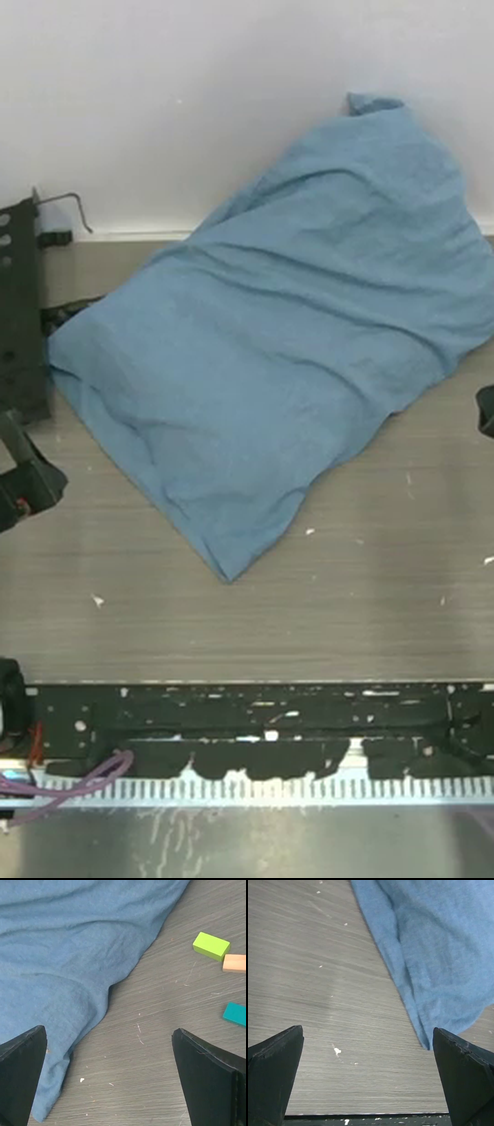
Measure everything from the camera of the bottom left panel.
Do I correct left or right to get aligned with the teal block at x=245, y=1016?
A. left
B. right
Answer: B. right
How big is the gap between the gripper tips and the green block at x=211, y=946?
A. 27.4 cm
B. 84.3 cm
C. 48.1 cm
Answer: A. 27.4 cm
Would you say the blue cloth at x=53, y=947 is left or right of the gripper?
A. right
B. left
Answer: B. left
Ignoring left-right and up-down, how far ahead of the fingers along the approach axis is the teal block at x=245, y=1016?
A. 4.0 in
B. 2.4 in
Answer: A. 4.0 in
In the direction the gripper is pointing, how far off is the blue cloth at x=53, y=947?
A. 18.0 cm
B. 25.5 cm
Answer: B. 25.5 cm
